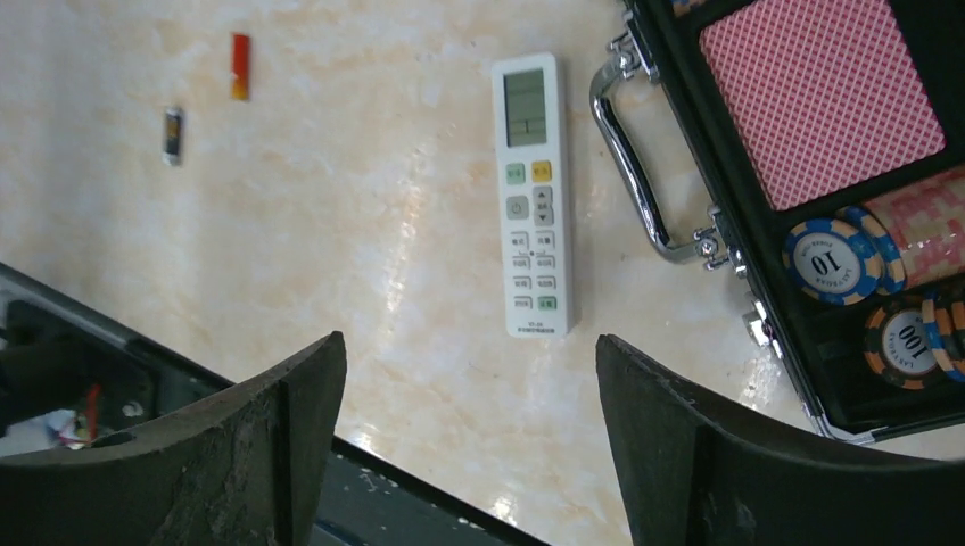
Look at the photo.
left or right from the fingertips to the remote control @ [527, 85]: Right.
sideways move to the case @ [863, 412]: 16.5 centimeters right.
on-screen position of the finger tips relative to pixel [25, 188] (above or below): Below.
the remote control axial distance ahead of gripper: 15.9 centimeters.
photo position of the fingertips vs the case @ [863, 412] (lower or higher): Higher.
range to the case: 20.6 centimeters.
